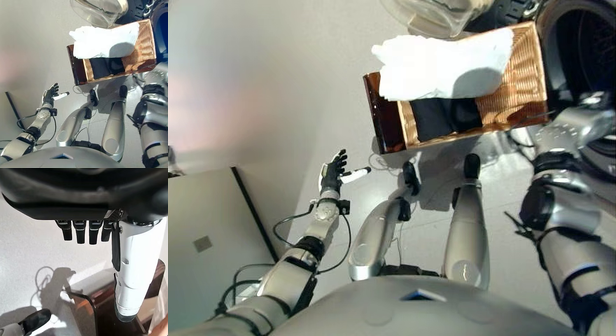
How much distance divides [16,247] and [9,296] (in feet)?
0.779

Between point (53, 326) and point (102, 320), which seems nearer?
point (102, 320)

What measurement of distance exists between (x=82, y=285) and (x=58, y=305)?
0.474 feet

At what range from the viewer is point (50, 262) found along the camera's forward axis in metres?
0.603

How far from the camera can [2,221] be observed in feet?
2.080

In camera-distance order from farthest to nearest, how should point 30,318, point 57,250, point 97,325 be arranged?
point 57,250, point 30,318, point 97,325

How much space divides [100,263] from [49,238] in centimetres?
33.4

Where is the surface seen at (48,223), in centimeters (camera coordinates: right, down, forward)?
(-22.1, -17.4, 70.0)

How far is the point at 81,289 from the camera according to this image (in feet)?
1.916

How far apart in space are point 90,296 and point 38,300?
373 mm

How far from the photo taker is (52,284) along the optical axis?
56.0 cm

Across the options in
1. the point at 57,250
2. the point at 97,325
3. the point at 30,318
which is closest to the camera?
the point at 97,325

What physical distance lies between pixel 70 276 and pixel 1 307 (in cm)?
30.9

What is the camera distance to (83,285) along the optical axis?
0.595m

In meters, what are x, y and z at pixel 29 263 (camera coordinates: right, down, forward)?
(-0.272, 0.055, 0.576)

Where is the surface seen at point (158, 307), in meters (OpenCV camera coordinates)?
(0.439, 0.328, 0.656)

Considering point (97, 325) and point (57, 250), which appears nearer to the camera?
point (97, 325)

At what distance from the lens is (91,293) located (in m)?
0.254

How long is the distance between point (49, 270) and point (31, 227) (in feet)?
0.907

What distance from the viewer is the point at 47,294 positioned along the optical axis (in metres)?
0.535

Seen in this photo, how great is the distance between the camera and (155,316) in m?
0.626

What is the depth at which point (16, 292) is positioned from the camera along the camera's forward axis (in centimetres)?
51.0
